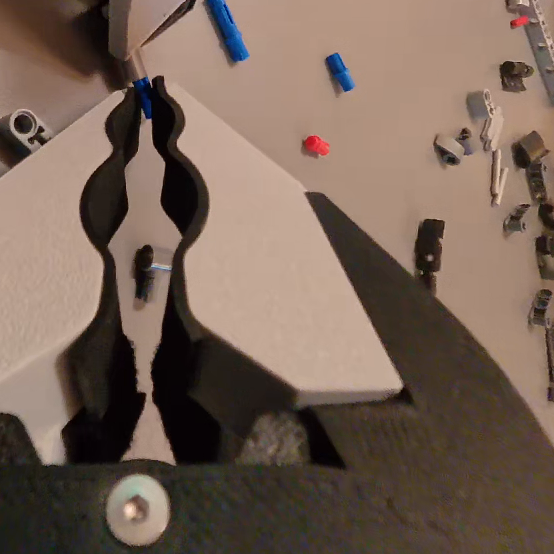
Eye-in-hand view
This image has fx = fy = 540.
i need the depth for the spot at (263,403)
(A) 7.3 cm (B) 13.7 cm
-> (A) 7.3 cm
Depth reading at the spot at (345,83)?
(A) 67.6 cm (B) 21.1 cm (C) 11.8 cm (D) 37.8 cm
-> (B) 21.1 cm
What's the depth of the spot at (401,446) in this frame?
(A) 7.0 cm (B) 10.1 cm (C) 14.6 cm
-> (A) 7.0 cm
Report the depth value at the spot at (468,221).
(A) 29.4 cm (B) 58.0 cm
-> (A) 29.4 cm
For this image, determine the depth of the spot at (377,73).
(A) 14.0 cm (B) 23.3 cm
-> (B) 23.3 cm
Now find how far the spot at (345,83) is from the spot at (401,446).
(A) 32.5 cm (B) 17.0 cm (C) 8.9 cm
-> (B) 17.0 cm
